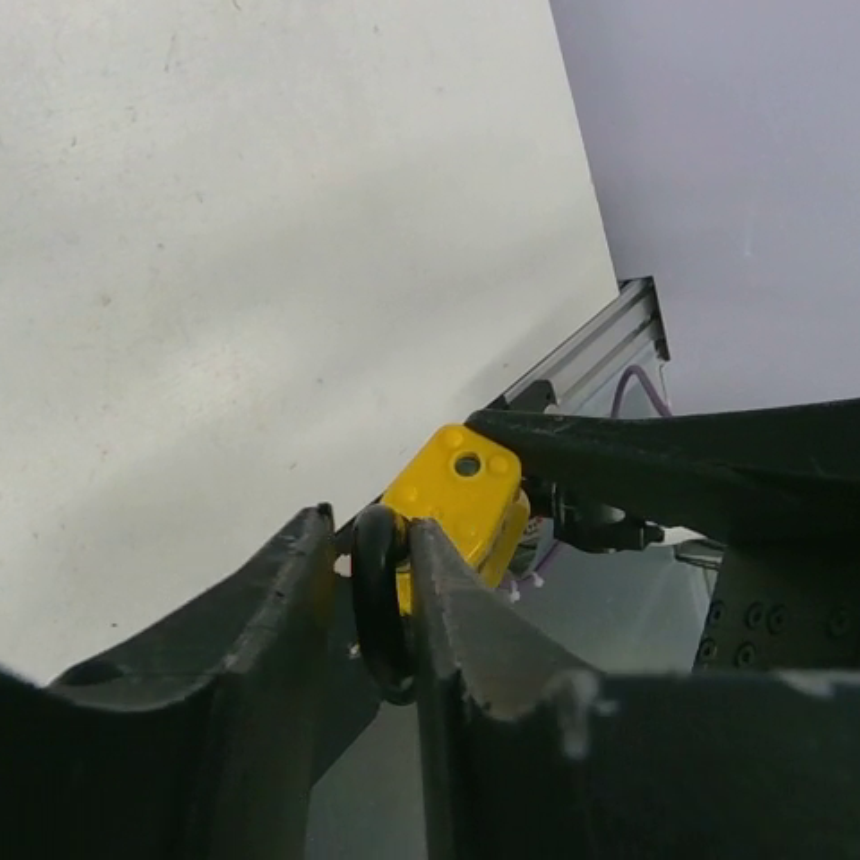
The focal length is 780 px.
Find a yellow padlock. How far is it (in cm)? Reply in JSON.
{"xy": [454, 488], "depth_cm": 17.6}
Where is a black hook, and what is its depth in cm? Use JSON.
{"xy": [375, 524], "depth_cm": 13.5}
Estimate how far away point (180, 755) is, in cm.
4.8
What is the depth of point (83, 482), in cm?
39.1
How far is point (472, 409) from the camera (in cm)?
60.4
